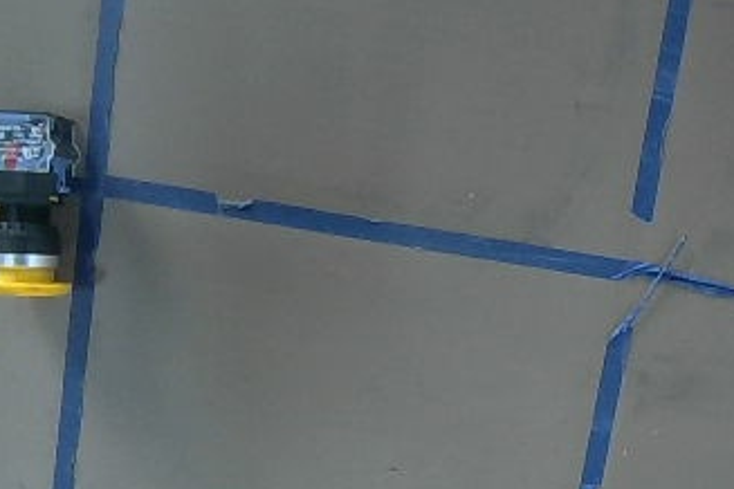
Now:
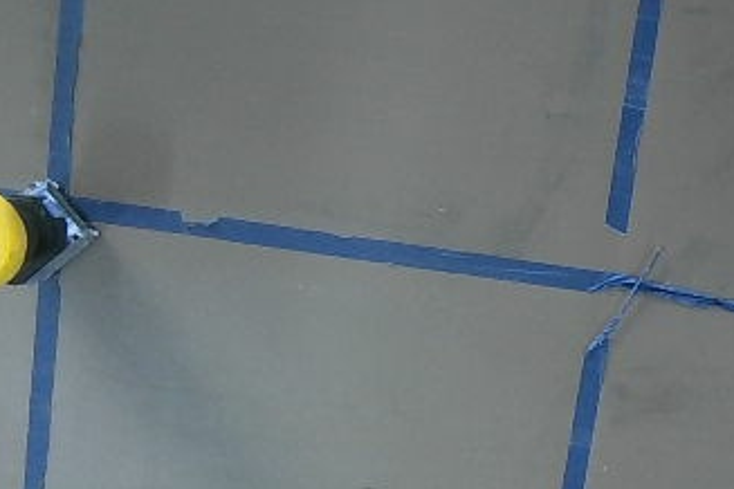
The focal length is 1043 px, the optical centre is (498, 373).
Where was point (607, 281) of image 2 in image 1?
[631, 270]
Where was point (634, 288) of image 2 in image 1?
[657, 277]
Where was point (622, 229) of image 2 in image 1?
[647, 219]
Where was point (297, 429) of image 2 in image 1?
[324, 409]
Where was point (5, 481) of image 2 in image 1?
[37, 454]
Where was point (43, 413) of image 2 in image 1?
[76, 389]
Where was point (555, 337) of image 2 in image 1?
[579, 324]
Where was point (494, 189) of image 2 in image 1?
[523, 177]
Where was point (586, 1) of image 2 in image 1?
out of view
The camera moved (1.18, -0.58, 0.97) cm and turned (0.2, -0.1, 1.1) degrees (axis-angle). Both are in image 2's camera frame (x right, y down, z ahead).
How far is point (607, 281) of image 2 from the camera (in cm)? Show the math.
In image 1: (631, 270)
Lens distortion: small
Without the rotation = (631, 270) rotated by (-0.2, 0.1, -1.1) degrees = (631, 271)
Parallax in x = 631 - 607 = 24 px
Pixels from centre = 631 - 498 = 133 px
Depth = (focal length * move right - pixels from centre * move ahead) / parallax = (1043 * 1.18 - 133 * 0.97) / 24 = (1230.74 - 129.01) / 24 = 1101.73 / 24 = 45.9 cm
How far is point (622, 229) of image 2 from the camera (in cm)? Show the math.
In image 1: (647, 219)
Lens distortion: small
Without the rotation = (647, 219) rotated by (-0.2, 0.1, -1.1) degrees = (646, 220)
Parallax in x = 646 - 622 = 24 px
Pixels from centre = 646 - 498 = 148 px
Depth = (focal length * move right - pixels from centre * move ahead) / parallax = (1043 * 1.18 - 148 * 0.97) / 24 = (1230.74 - 143.56) / 24 = 1087.18 / 24 = 45.3 cm
